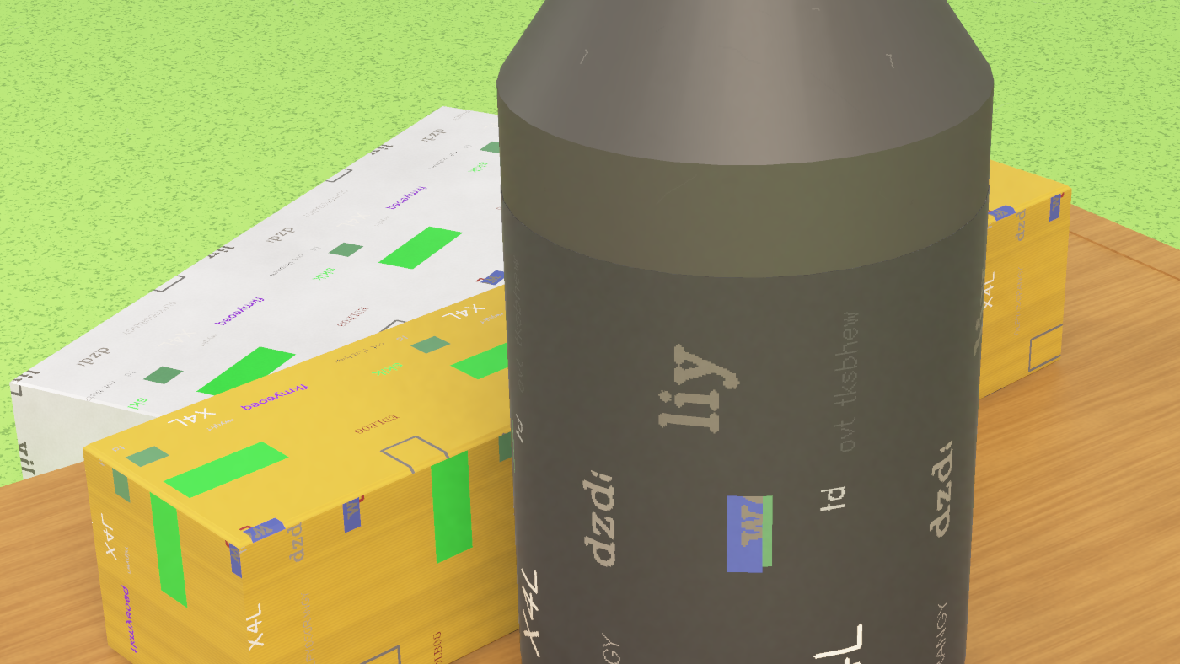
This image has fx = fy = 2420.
[INFO] the spot at (340, 573) camera depth: 14.3 inches
[INFO] nearer of the spot at (896, 79) and the spot at (109, 479): the spot at (896, 79)
[INFO] the spot at (797, 339) camera distance: 12.0 inches
[INFO] real distance the spot at (896, 79) to the spot at (1075, 87): 36.1 inches
